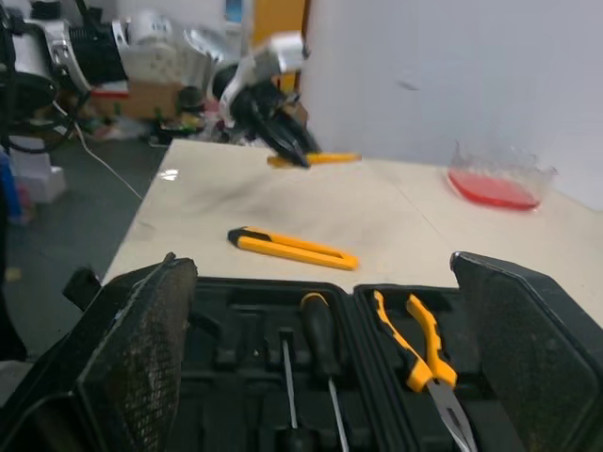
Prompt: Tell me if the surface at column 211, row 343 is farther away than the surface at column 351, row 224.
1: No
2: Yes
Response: 1

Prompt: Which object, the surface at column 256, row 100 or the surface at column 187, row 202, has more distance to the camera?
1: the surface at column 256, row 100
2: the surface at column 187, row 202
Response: 2

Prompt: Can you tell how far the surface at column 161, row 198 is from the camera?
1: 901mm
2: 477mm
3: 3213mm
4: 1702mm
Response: 2

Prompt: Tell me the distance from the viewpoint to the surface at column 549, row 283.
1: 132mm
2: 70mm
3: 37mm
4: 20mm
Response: 2

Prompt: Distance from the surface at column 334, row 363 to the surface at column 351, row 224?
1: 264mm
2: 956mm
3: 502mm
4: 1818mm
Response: 1

